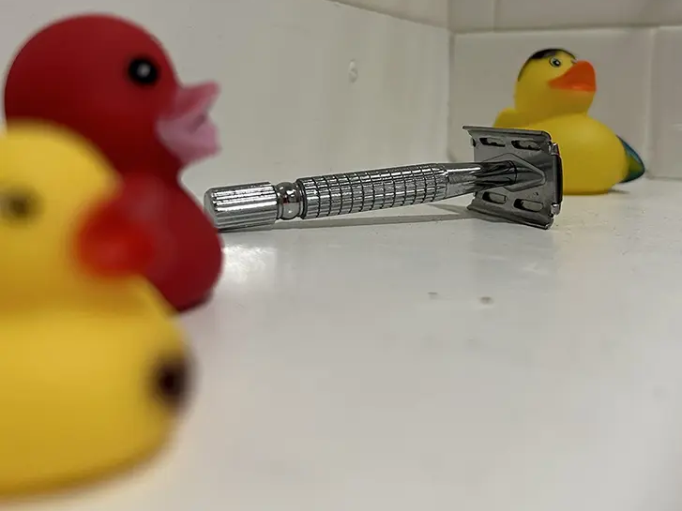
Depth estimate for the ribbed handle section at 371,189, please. 33.9 cm.
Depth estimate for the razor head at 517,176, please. 36.1 cm.
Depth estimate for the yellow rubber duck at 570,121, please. 40.0 cm.
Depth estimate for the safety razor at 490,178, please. 36.3 cm.
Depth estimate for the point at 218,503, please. 21.0 cm.
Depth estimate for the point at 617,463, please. 22.0 cm.
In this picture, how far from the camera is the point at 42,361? 21.3 cm.
